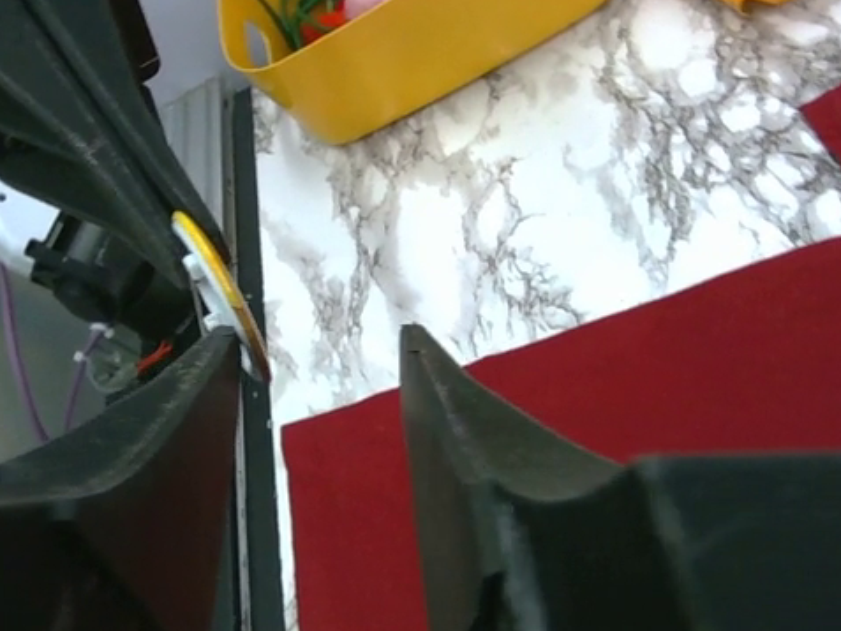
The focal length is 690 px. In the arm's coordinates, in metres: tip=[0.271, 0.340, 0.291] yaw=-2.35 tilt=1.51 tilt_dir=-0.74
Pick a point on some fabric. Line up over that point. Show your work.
Fabric: pixel (778, 355)
Going straight down, the gripper lands at: (584, 568)
Error right in the picture: about 0.117 m
Error up in the picture: about 0.088 m
Picture right, in the arm's axes = (cos(yaw), sin(yaw)) = (cos(-2.35), sin(-2.35)) = (-0.703, -0.711)
Picture up, in the arm's axes = (-sin(yaw), cos(yaw)) = (0.711, -0.703)
Move = error right * picture right + error up * picture up = 0.117 * (-0.703, -0.711) + 0.088 * (0.711, -0.703) = (-0.020, -0.145) m
New position = tip + move = (0.271, 0.340) + (-0.020, -0.145) = (0.251, 0.195) m
Distance to move = sqrt((-0.020)^2 + (-0.145)^2) = 0.146 m
Lined up already (within 0.02 m)? 0.146 >= 0.02, so no
